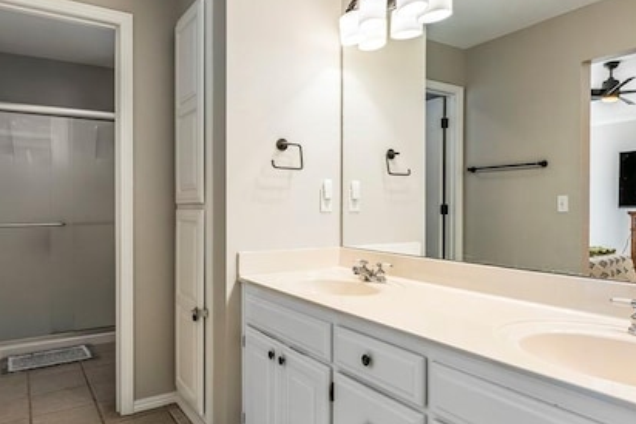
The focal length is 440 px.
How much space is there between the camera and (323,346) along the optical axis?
58.0 inches

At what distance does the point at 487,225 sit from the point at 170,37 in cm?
199

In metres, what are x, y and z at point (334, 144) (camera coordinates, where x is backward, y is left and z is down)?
(-2.25, -0.08, -0.34)

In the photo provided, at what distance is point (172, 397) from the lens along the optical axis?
97.8 inches

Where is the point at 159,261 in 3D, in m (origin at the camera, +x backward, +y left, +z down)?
(-2.48, 0.92, 0.29)

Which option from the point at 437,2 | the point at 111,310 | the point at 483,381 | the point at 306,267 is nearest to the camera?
the point at 483,381

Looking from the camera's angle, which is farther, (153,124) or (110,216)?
(110,216)

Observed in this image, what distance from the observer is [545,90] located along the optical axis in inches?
60.2

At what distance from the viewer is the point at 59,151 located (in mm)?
3548

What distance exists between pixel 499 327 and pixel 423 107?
3.64ft

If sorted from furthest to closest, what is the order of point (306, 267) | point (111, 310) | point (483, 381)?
point (111, 310)
point (306, 267)
point (483, 381)

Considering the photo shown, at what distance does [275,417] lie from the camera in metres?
1.72

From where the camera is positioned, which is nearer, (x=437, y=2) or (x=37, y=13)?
(x=437, y=2)

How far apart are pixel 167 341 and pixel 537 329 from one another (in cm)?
200

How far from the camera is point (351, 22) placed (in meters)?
2.15

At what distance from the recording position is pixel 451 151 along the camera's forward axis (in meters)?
1.87

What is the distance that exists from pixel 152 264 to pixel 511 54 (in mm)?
2029

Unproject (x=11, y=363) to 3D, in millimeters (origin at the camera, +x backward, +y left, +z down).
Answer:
(-3034, 2214, 1094)

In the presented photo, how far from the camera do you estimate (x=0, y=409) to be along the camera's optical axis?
7.70 ft

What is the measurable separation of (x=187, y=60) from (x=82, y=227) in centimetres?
216

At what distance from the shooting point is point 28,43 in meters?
3.24

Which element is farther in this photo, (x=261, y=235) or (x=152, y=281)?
(x=152, y=281)

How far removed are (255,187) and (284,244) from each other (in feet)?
1.01
